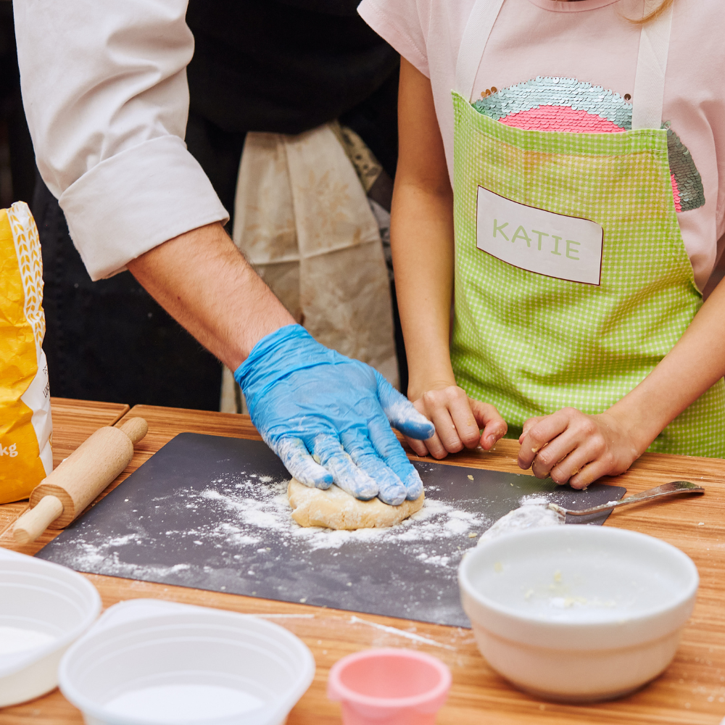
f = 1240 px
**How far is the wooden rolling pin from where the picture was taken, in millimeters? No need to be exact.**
1031

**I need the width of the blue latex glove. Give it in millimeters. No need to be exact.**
120

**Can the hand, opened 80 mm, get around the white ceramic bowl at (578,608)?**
No

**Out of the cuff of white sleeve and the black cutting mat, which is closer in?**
black cutting mat

